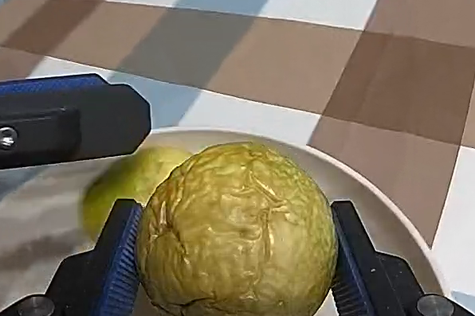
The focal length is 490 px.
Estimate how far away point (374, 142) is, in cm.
20.8
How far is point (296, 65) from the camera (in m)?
0.255
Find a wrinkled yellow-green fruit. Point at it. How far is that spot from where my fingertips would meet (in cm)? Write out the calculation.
Where the fingertips would meet: pixel (238, 231), depth ≈ 12.9 cm
Wrinkled yellow-green fruit: pixel (235, 247), depth ≈ 8.9 cm
Forward = object depth - fingertip depth = 8.9 - 12.9 = -4.0 cm
Right of the fingertips ≈ -0.1 cm
Down from the fingertips ≈ -0.8 cm
Distance = √(forward² + right² + down²) = √((-4.0)² + (-0.1)² + (-0.8)²) = 4.1 cm
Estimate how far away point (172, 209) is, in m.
0.097
